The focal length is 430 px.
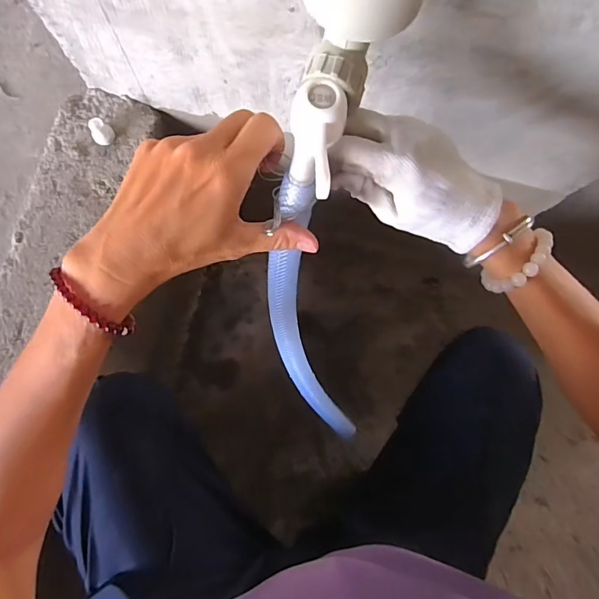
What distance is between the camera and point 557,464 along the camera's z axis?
82.5cm

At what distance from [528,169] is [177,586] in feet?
1.88

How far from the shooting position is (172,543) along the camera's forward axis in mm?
414

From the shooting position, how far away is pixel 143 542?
40.4 cm

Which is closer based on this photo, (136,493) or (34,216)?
(136,493)

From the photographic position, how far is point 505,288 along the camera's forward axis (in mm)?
306

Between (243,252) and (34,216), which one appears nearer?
(243,252)

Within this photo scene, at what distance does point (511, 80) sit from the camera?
0.36m

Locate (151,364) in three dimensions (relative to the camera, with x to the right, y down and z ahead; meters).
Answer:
(-0.228, 0.101, 0.660)

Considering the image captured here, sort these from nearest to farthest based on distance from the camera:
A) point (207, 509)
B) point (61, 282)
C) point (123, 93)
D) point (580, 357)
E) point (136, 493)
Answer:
point (61, 282) < point (580, 357) < point (136, 493) < point (207, 509) < point (123, 93)

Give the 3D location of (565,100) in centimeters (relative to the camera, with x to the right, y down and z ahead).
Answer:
(23.3, -17.5, 37.6)

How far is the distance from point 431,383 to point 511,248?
316 mm

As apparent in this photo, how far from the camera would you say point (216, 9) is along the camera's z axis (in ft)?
1.16

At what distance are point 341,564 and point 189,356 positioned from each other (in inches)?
20.39

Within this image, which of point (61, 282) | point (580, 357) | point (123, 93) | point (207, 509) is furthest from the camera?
point (123, 93)

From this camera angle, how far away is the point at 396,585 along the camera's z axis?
321 mm

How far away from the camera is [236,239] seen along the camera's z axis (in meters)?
0.26

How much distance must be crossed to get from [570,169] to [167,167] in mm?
436

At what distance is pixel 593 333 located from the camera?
0.990 ft

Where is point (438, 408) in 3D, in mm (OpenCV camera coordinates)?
(184, 144, 567)

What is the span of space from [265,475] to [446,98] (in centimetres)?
66.4

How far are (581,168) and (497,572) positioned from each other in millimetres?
721

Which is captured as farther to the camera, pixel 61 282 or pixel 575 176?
pixel 575 176
